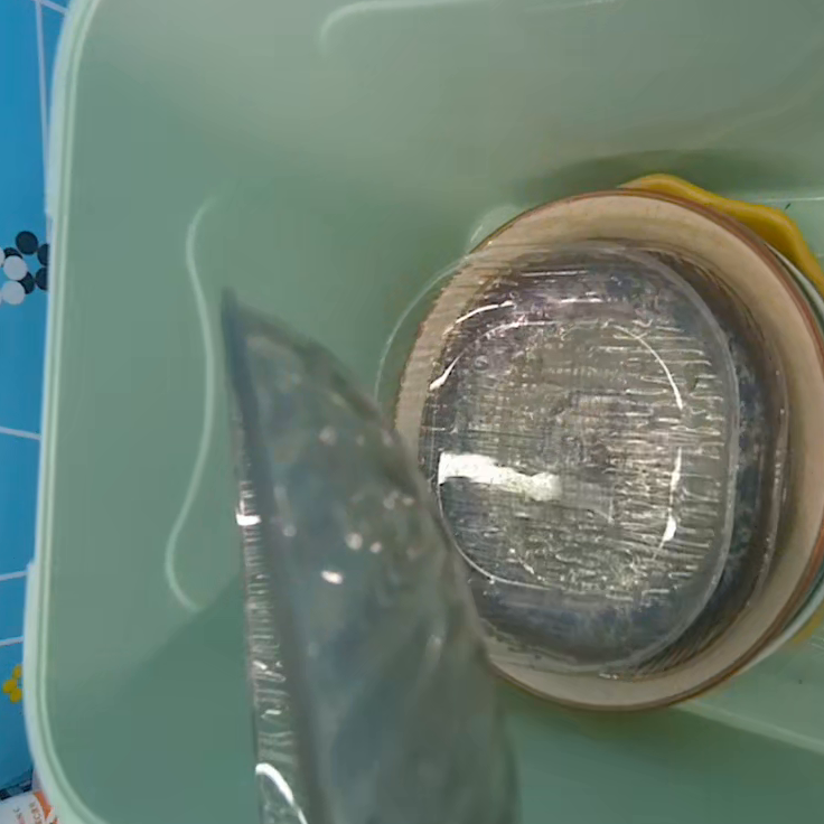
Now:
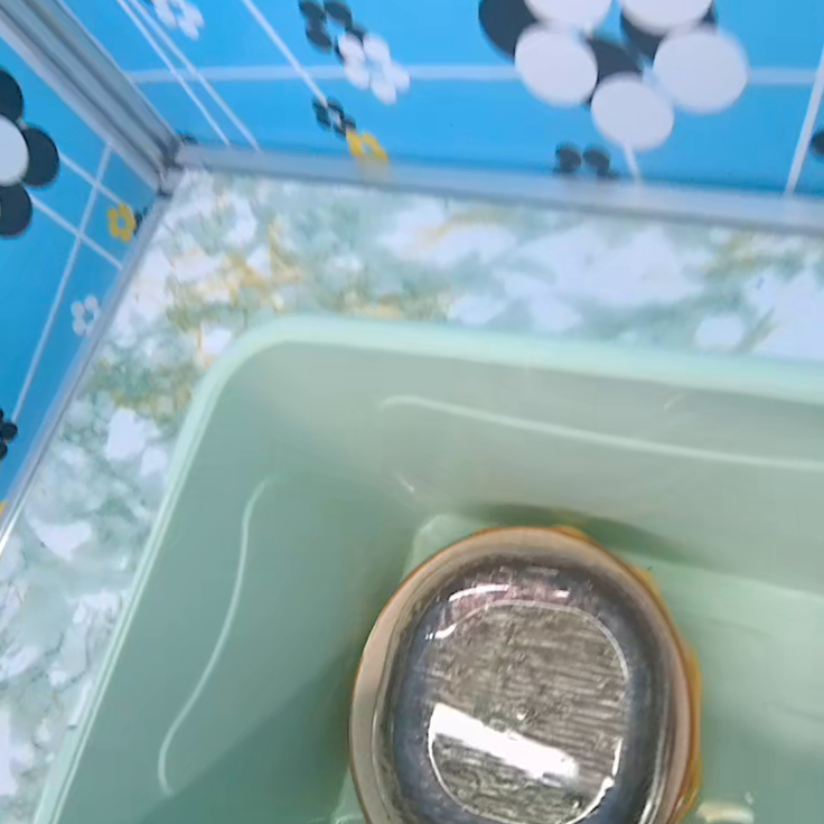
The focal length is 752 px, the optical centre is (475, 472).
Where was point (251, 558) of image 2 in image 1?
[218, 320]
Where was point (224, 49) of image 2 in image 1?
out of view
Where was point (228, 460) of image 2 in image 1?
[132, 191]
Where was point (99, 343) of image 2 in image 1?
hidden
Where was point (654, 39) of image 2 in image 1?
out of view
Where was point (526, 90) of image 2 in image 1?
out of view
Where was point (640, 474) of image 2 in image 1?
[733, 27]
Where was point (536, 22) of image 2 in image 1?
out of view
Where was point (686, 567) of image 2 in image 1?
out of view
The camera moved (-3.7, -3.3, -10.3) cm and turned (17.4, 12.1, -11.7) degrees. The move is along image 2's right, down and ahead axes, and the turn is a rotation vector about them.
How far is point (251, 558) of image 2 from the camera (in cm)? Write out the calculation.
Match in image 1: (218, 320)
Lens distortion: small, but non-square pixels can throw off triangulation
Depth ~ 35.2 cm
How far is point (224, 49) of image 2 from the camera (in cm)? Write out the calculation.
Match in image 1: out of view, so can't triangulate
Depth ~ 58.7 cm
